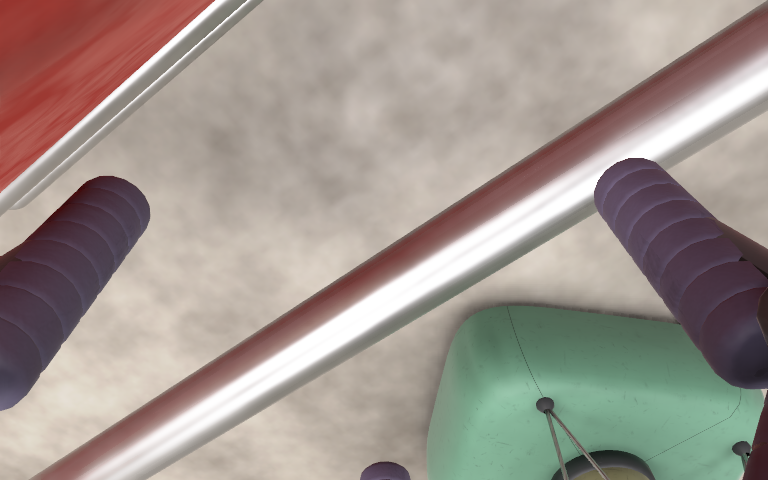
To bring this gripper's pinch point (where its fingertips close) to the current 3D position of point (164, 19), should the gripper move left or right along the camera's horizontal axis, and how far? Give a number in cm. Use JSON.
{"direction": "left", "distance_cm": 6.6}

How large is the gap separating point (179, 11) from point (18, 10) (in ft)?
0.407

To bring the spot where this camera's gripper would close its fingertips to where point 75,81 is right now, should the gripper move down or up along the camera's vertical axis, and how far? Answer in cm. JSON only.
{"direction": "up", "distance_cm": 5.8}

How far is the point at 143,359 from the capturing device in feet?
3.616

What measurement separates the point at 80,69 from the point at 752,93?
0.159 m

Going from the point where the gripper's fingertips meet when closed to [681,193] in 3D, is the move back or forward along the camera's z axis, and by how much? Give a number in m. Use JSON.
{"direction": "back", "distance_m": 0.034}

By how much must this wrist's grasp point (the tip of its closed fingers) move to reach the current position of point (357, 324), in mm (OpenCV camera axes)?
(-6, 8, 30)

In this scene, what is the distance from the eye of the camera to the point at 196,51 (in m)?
0.532

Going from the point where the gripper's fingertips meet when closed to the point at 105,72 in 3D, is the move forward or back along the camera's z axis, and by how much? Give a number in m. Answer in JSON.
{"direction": "forward", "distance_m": 0.053}

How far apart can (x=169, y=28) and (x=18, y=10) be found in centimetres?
14.5

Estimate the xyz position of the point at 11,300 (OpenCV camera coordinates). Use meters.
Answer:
(-0.050, 0.008, 0.077)

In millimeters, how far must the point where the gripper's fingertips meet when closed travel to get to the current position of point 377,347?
978

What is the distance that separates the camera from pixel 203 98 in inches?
33.98

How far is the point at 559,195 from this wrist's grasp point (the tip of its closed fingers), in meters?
0.053

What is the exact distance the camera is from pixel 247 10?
51.8cm

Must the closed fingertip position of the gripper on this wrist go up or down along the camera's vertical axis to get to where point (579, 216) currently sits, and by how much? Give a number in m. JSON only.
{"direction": "up", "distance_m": 0.021}

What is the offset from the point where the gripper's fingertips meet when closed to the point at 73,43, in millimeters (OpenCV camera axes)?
(-59, -54, -17)

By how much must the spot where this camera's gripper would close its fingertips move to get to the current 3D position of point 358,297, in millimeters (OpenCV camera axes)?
(-5, 0, 29)

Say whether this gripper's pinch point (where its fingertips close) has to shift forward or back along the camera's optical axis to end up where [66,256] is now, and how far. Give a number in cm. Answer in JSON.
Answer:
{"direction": "back", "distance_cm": 4.1}

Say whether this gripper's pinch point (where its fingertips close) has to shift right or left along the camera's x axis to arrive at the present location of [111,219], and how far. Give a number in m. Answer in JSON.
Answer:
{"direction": "left", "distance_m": 0.046}
